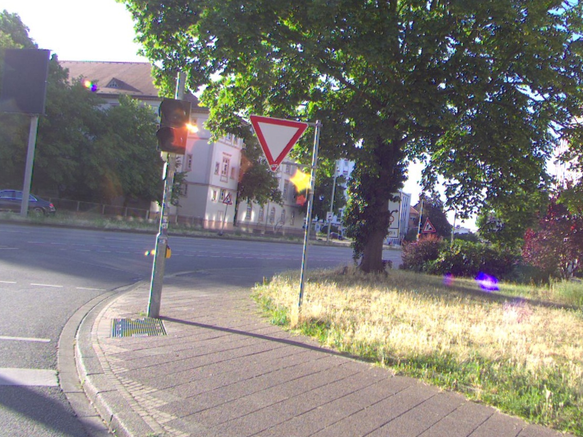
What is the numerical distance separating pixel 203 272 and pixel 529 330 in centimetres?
957

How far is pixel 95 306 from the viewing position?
29.2ft

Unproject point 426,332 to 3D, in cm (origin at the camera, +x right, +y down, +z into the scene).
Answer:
(187, 152, 690)

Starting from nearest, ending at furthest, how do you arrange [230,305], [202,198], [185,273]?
1. [230,305]
2. [185,273]
3. [202,198]

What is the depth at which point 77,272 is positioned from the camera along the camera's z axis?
13.0 meters

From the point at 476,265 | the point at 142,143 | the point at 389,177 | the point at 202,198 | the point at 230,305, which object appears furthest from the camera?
the point at 202,198

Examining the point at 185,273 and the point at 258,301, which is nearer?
the point at 258,301

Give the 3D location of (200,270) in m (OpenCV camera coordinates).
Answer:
(-2.57, 1.47, 15.48)

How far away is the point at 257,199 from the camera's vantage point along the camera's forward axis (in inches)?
2521

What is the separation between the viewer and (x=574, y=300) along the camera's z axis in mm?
13568

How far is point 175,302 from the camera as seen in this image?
957 cm

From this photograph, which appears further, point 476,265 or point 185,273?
point 476,265

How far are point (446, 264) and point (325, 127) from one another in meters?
13.4

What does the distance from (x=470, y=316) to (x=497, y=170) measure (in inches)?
116

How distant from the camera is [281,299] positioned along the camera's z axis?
9516mm

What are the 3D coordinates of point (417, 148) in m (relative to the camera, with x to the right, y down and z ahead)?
(4.28, -2.30, 17.23)

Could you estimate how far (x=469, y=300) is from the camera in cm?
1179

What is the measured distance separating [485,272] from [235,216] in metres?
49.4

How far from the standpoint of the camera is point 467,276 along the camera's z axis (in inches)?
796

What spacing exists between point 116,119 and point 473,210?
3969 centimetres

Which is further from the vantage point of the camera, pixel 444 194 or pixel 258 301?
pixel 444 194

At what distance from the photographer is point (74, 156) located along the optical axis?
4255 centimetres

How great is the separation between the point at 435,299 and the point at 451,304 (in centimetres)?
60
